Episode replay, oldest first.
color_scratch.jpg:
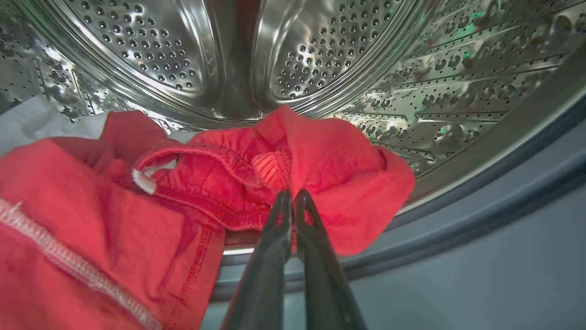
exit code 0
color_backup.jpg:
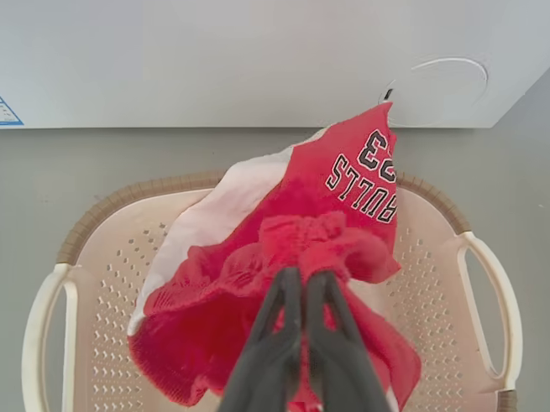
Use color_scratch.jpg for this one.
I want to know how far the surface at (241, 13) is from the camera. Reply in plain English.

Looking through the camera, the surface at (241, 13) is about 264 mm away.

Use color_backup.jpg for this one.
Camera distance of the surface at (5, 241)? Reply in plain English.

The range from the camera to the surface at (5, 241) is 401 mm.

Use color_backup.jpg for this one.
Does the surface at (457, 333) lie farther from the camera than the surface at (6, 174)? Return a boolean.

False

